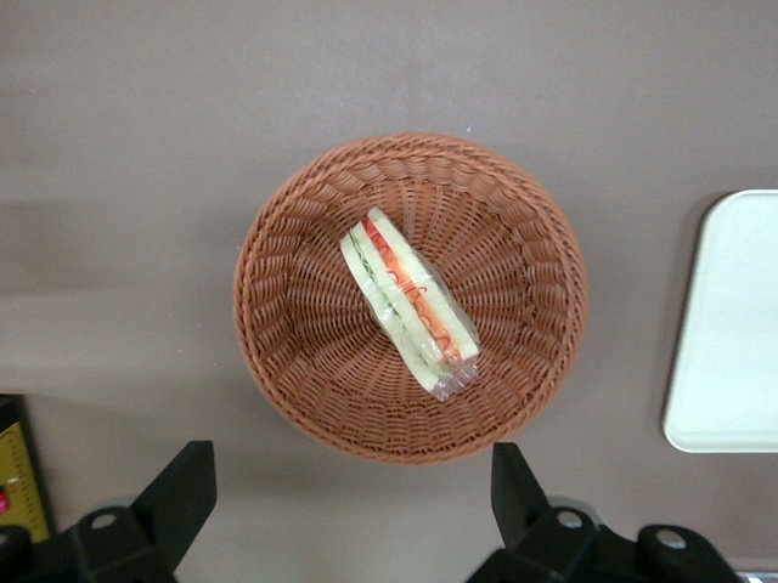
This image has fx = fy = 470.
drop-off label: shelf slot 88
Quick sanity check: is the sandwich at <406, 305> closer than 11 cm to the end effector tips?
Answer: No.
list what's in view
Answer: Basket, wrapped sandwich, white tray, yellow and black object, black gripper fingers
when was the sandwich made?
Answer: Can't tell from the photo when it was made.
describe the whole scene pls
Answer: A round woven basket sits on a grey surface with a wrapped sandwich inside it. Part of a white rounded-corner tray shows at the right, and a yellow and black object is cut off at the lower left. Two black gripper fingers come in from the bottom edge.
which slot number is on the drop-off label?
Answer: The label says slot 88.
For alignment with the round reddish-brown basket at <292, 378>, what lateral step should the arm take? I need it in cm.
Answer: left: 7.8
